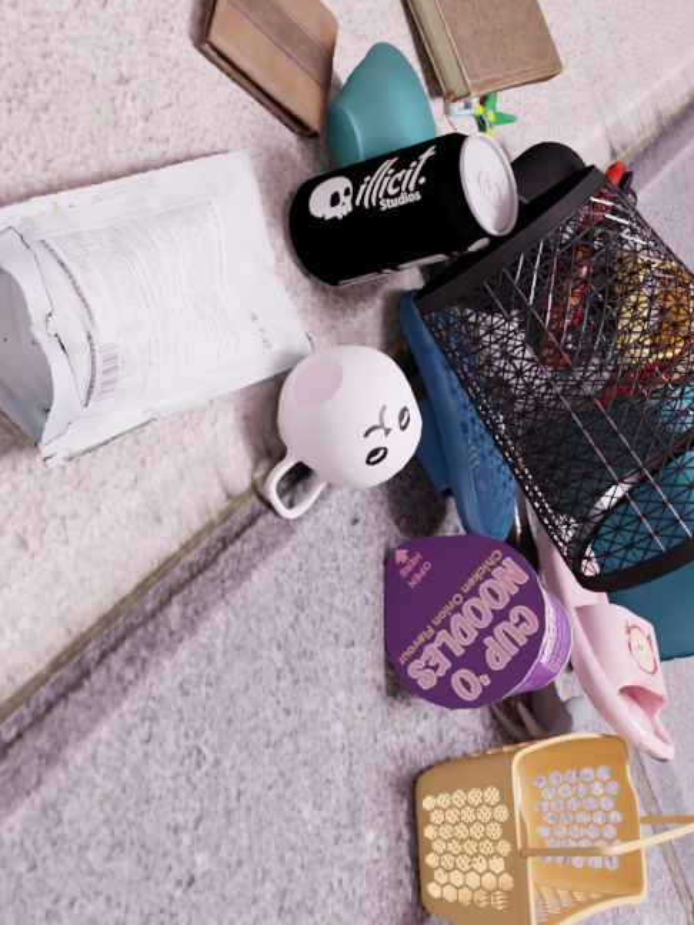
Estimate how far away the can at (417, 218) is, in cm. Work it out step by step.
Opposite edges: (292, 246), (515, 175)
Physical size parallel to the image plane ≈ 16.1 cm
Apparent size = √((515 − 292)² + (246 − 175)²) = 234 px
Focal length ≈ 1310 px
Depth = focal length × physical size / apparent size = 1310 × 16.1 / 234 = 90.1 cm
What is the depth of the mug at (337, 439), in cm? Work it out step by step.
Opposite edges: (305, 358), (304, 512)
Physical size parallel to the image plane ≈ 10.1 cm
Apparent size = √((305 − 304)² + (512 − 358)²) = 154 px
Depth = focal length × physical size / apparent size = 1310 × 10.1 / 154 = 85.9 cm
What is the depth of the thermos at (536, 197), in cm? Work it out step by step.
Opposite edges: (556, 143), (424, 314)
Physical size parallel to the image plane ≈ 18.5 cm
Apparent size = √((556 − 424)² + (314 − 143)²) = 216 px
Depth = focal length × physical size / apparent size = 1310 × 18.5 / 216 = 112.2 cm
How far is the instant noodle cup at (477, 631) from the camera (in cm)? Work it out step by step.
Opposite edges: (383, 623), (570, 624)
Physical size parallel to the image plane ≈ 13.7 cm
Apparent size = √((570 − 383)² + (624 − 623)²) = 187 px
Depth = focal length × physical size / apparent size = 1310 × 13.7 / 187 = 96.0 cm
